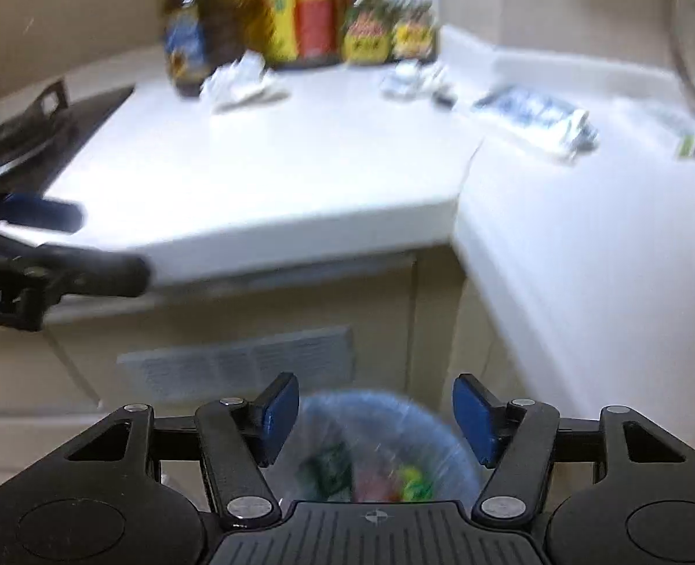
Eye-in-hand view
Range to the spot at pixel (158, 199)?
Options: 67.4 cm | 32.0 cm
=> 32.0 cm
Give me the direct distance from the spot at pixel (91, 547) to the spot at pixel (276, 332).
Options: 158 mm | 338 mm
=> 338 mm
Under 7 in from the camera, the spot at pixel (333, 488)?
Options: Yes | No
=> No
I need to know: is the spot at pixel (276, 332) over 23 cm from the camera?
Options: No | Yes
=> Yes
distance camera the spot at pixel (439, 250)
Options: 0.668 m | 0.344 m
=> 0.344 m
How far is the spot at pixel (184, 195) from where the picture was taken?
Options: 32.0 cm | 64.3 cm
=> 32.0 cm
